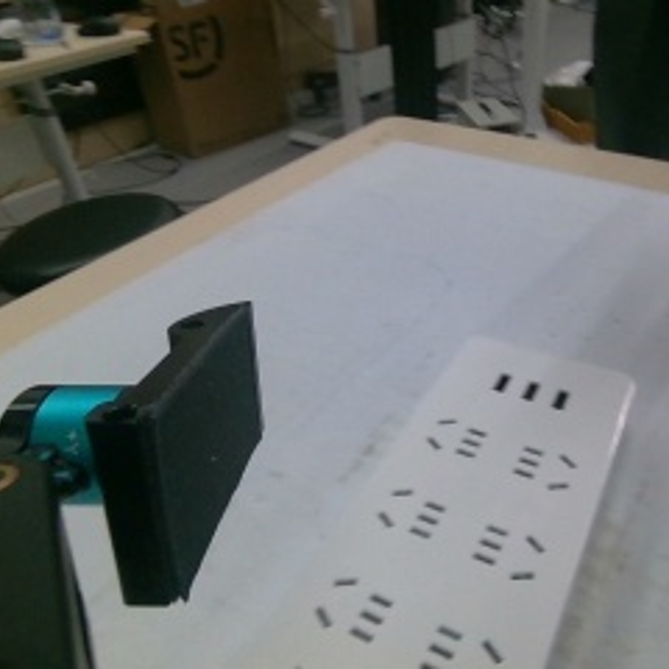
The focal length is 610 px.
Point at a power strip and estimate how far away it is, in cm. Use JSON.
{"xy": [433, 589], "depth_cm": 20.5}
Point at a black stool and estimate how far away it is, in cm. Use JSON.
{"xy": [76, 232], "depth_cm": 101.0}
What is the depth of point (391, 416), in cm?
31.3
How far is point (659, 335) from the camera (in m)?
0.355
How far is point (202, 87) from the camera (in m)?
2.388
